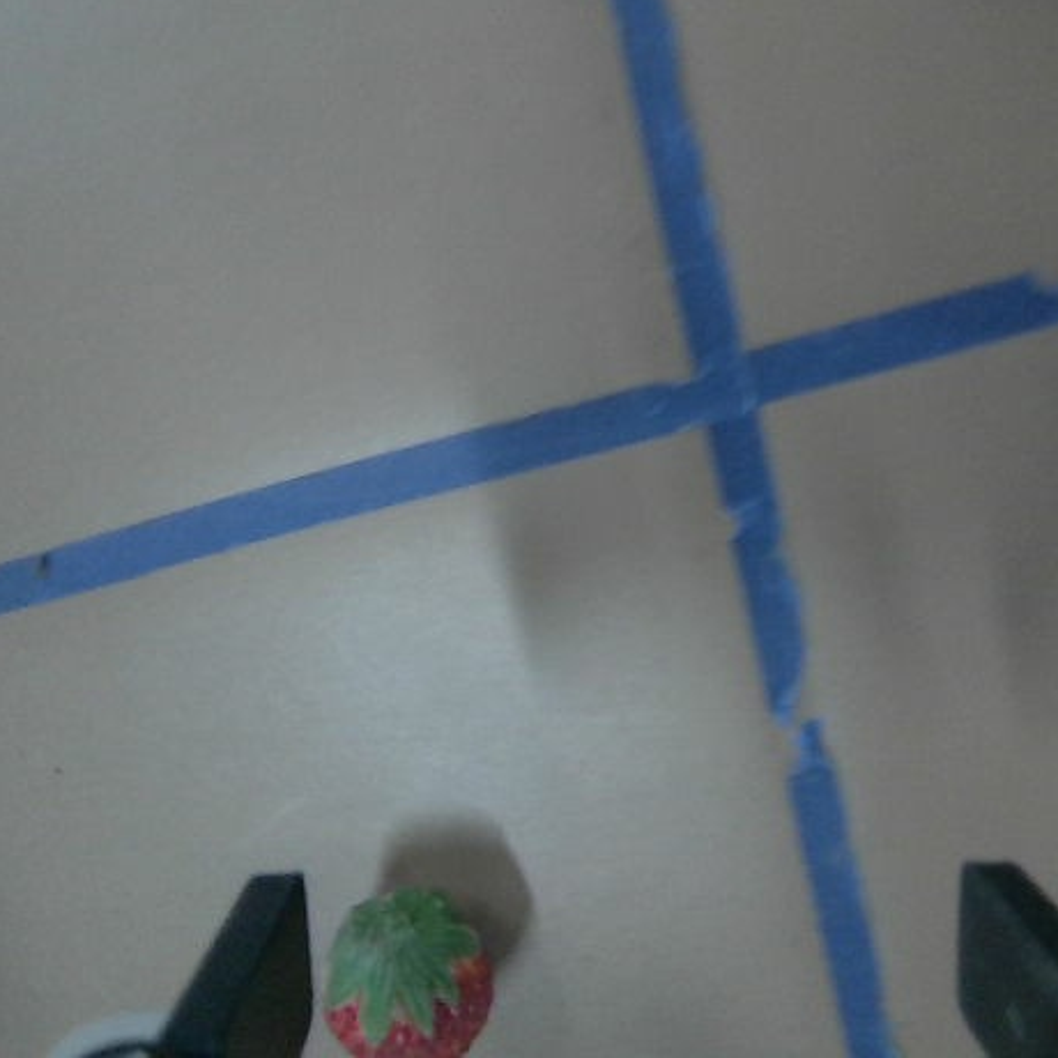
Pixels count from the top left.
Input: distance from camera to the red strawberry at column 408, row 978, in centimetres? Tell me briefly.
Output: 19.7 centimeters or so.
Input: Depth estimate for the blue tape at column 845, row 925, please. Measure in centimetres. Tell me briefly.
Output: 20.4 centimeters from the camera.
